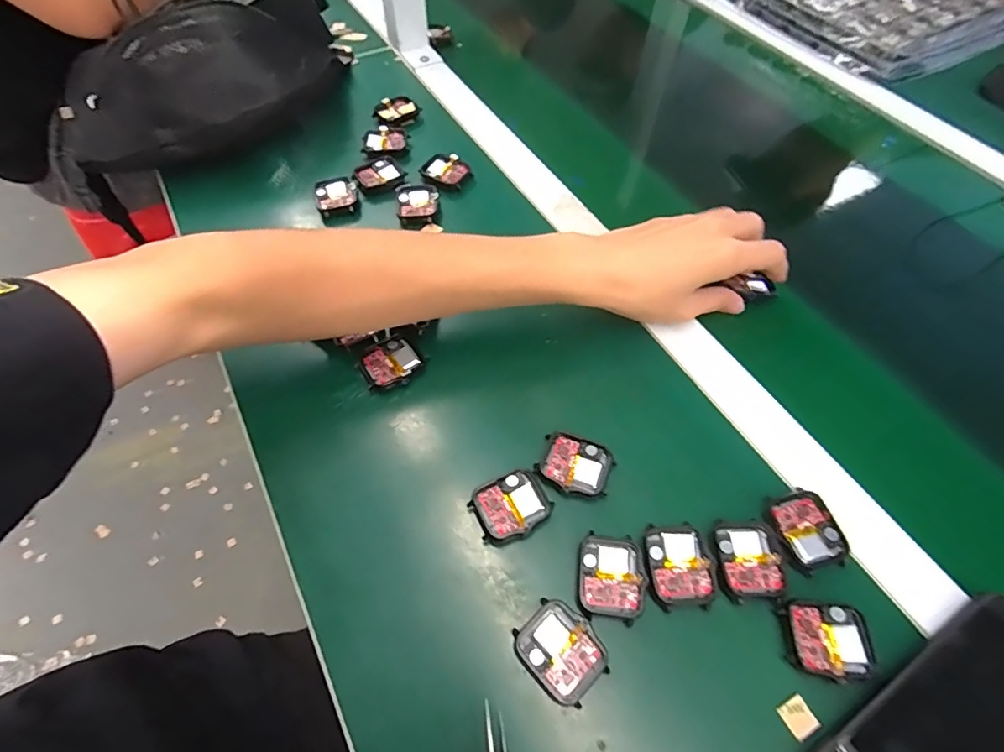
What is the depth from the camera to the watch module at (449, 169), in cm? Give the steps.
Opposite edges: (419, 171), (472, 172)
Physical size parallel to the image plane ≈ 5.1 cm
Size in the image = √((472 - 419)² + (172 - 171)²) = 53 px
Focal length ≈ 490 px
Depth = focal length × physical size / size in the image = 490 × 5.1 / 53 = 47.2 cm
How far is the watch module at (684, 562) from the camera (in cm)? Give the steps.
Opposite edges: (669, 526), (669, 611)
Physical size parallel to the image plane ≈ 5.0 cm
Size in the image = 611 - 526 = 85 px
Depth = focal length × physical size / size in the image = 490 × 5.0 / 85 = 28.8 cm
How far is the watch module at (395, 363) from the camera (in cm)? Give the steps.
Opposite edges: (363, 376), (417, 352)
Physical size parallel to the image plane ≈ 4.4 cm
Size in the image = √((417 - 363)² + (376 - 352)²) = 59 px
Depth = focal length × physical size / size in the image = 490 × 4.4 / 59 = 36.5 cm
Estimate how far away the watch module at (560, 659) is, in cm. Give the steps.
Opposite edges: (515, 628), (586, 693)
Physical size parallel to the image plane ≈ 5.3 cm
Size in the image = √((586 - 515)² + (693 - 628)²) = 96 px
Depth = focal length × physical size / size in the image = 490 × 5.3 / 96 = 27.1 cm
